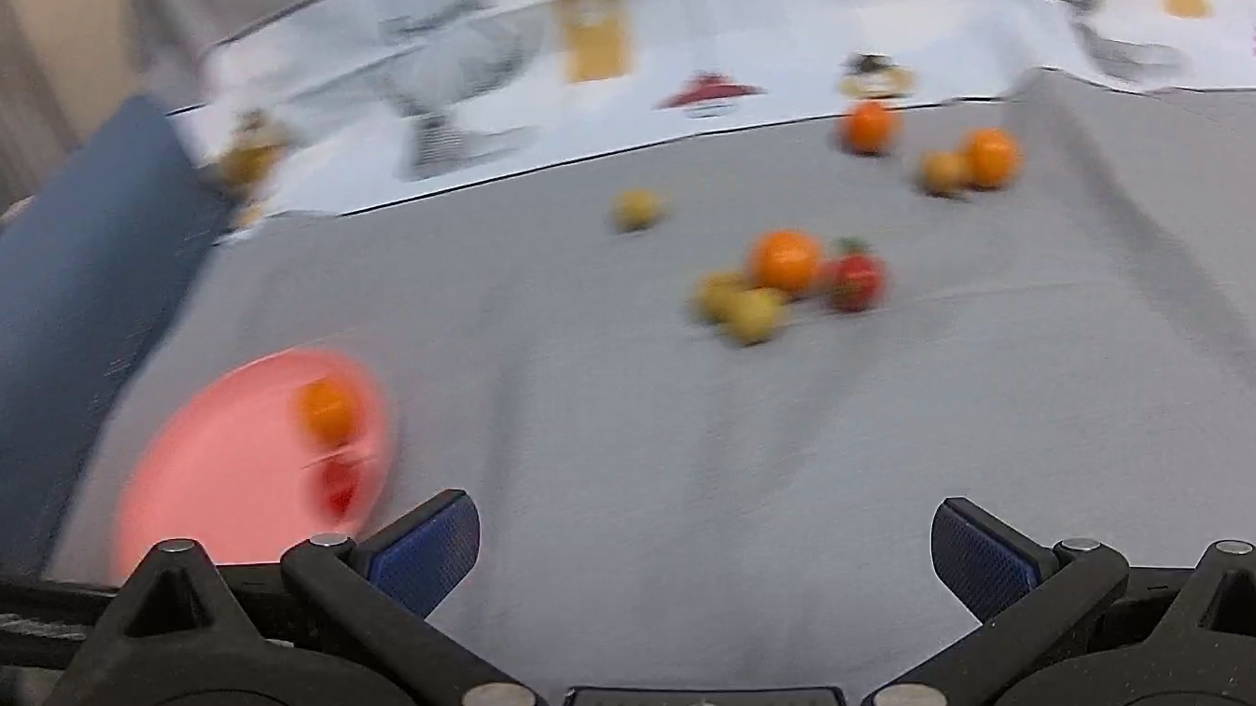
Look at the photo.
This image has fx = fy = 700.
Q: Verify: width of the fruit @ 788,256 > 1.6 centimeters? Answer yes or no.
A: Yes.
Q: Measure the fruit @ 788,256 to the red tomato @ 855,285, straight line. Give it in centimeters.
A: Approximately 3.9 centimeters.
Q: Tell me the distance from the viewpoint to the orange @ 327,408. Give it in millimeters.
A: I'd estimate 348 millimeters.
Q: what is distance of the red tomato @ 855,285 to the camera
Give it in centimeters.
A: Approximately 36.3 centimeters.
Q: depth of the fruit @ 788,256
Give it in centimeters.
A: About 37.2 centimeters from the camera.
